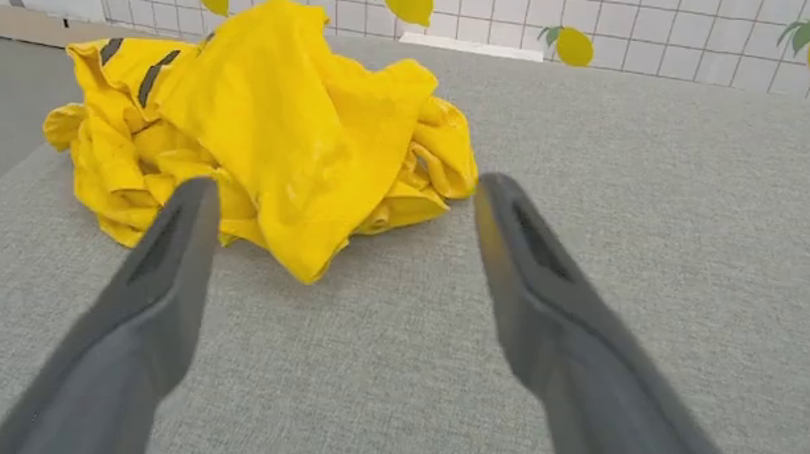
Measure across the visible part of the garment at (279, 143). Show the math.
Physical size ≈ 19.4 cm
Endpoints: (75, 190), (450, 104)
Apparent size = √((450 - 75)² + (190 - 104)²) = 385 px
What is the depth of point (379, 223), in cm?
29.2
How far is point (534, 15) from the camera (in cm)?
94.4
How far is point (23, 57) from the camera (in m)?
1.292
